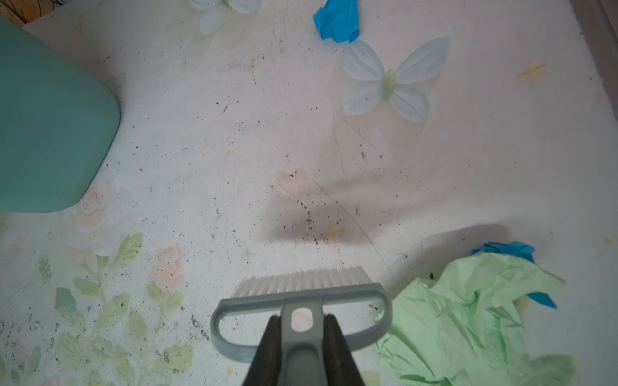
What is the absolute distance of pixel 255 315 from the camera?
228mm

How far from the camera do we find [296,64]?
9.83 inches

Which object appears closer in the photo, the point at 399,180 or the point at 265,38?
the point at 399,180

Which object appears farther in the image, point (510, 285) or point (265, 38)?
point (265, 38)

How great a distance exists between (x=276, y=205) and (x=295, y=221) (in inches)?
1.09

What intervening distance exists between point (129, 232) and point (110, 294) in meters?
0.076

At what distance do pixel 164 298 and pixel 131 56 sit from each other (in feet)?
1.032

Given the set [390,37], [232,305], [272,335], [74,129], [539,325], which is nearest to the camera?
[272,335]

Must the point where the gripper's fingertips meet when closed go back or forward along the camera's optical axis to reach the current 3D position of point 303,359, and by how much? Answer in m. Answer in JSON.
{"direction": "back", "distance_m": 0.027}

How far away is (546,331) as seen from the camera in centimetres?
17.9

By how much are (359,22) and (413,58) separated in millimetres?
72

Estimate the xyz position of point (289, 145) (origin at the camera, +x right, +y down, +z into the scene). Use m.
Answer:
(-0.015, -0.061, 0.240)

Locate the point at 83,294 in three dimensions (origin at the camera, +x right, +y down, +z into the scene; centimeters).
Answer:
(-28.4, 10.9, 27.9)

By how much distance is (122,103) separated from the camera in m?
0.300

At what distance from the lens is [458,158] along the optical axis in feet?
0.665

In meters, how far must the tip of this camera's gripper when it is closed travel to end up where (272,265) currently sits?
0.139

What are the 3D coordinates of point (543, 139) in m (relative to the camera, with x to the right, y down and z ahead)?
(0.211, -0.054, 0.190)

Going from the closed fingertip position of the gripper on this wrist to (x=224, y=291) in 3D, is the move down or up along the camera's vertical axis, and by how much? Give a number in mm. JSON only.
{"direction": "down", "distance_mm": 40}

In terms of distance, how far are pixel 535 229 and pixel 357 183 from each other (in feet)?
0.505

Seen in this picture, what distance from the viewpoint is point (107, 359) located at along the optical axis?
0.857ft

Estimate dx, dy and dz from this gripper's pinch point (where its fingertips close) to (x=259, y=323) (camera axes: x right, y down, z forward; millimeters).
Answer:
(-44, 66, 132)

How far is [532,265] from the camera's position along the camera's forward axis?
0.154 metres

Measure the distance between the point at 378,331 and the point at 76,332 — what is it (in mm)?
381

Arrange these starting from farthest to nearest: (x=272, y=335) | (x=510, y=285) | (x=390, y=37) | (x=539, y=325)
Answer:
(x=390, y=37) > (x=539, y=325) > (x=510, y=285) > (x=272, y=335)

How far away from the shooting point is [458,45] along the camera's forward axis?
214mm

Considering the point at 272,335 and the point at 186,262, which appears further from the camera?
the point at 186,262

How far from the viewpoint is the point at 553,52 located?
0.196 m
